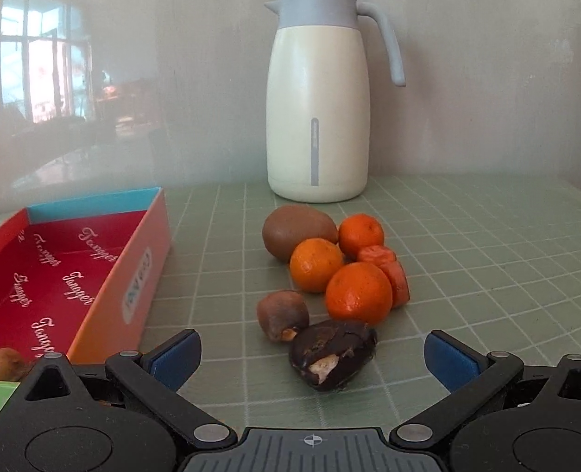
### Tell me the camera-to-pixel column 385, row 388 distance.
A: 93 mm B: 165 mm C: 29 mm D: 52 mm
B

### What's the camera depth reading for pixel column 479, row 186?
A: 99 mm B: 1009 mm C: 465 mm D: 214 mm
C

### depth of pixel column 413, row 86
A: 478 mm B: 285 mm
A

